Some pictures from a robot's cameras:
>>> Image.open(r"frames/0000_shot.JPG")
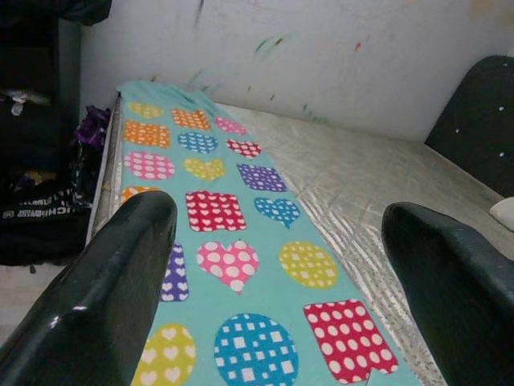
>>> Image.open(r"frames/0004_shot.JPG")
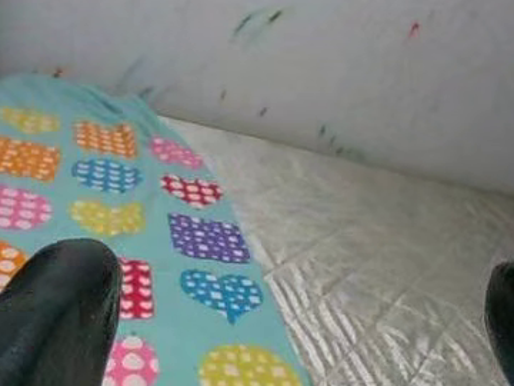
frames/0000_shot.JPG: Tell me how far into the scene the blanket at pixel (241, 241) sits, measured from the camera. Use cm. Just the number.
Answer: 67.4
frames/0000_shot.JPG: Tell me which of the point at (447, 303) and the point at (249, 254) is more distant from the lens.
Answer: point at (249, 254)
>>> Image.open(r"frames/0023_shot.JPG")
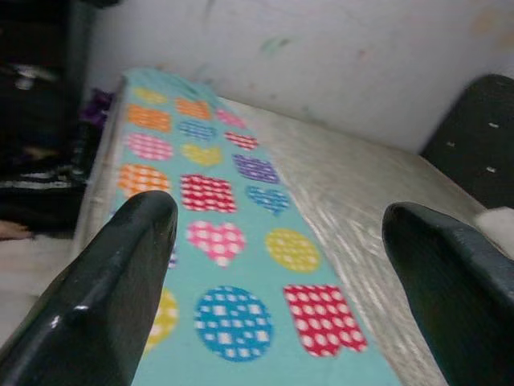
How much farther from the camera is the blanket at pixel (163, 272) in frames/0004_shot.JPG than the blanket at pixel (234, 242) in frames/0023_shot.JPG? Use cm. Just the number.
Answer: 15.7
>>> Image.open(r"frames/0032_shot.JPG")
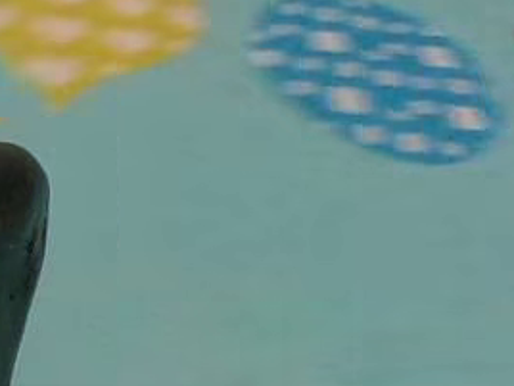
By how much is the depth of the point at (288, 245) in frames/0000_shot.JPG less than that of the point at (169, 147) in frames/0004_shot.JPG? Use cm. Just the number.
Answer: 51.8
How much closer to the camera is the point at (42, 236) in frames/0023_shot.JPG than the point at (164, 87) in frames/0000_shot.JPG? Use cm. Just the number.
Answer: 27.0
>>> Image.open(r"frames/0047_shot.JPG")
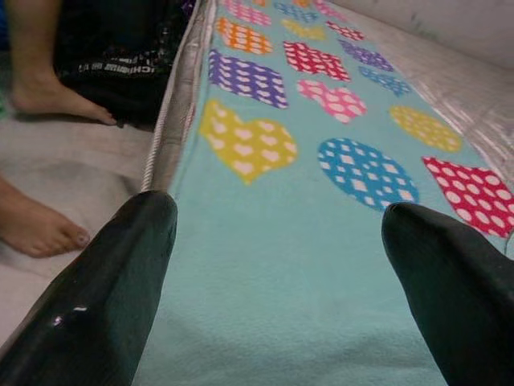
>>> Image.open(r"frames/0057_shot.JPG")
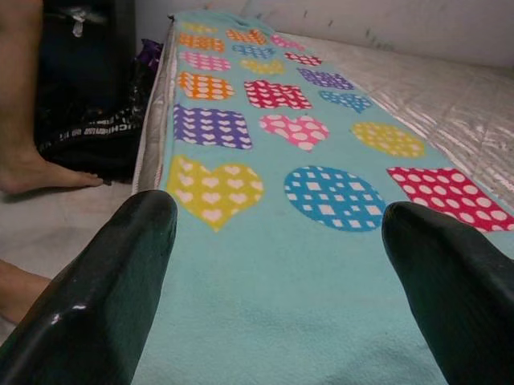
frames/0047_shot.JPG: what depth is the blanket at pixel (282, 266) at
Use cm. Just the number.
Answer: 23.5
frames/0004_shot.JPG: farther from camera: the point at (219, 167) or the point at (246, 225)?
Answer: point at (219, 167)
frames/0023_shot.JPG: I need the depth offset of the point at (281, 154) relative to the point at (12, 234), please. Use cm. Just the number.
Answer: 23.9
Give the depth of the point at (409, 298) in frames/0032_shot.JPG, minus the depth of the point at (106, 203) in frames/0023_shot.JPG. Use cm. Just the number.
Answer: -34.0
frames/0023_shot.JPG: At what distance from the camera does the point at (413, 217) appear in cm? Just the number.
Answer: 8.7
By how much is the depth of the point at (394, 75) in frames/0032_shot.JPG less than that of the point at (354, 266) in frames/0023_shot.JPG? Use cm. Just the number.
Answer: 37.4
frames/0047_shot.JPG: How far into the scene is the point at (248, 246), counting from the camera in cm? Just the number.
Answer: 23.9
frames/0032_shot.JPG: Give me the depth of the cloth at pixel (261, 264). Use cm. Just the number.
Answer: 26.5
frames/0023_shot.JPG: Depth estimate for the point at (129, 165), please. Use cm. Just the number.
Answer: 73.2
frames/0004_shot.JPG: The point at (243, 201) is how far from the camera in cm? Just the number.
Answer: 113.9
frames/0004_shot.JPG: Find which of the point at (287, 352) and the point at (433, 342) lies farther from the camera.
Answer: point at (433, 342)
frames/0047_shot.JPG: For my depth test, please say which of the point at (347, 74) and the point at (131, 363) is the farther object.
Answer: point at (347, 74)
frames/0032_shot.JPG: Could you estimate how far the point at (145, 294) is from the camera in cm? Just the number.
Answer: 24.1
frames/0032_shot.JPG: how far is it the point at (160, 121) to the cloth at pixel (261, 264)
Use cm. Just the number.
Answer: 7.5
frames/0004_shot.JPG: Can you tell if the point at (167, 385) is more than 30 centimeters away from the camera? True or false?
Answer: true
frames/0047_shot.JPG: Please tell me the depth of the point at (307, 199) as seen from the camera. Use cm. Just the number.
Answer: 30.7
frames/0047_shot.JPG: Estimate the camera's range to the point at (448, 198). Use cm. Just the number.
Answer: 40.1
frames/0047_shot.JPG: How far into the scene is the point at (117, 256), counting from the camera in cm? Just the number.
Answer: 6.4
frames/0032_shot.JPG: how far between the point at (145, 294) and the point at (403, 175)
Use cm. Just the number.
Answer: 13.4
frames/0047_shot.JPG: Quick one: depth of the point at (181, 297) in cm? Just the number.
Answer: 19.2
